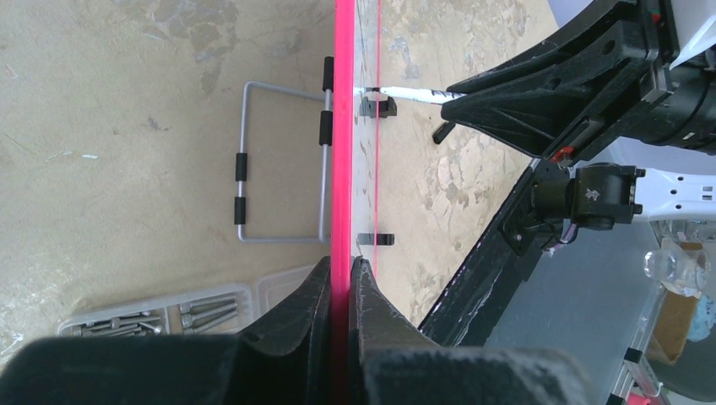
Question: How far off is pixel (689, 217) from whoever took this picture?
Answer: 42.3 cm

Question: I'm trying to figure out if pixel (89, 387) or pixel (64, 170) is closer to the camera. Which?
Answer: pixel (89, 387)

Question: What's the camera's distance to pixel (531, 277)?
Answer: 58.9 cm

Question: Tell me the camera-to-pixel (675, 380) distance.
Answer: 114.3 cm

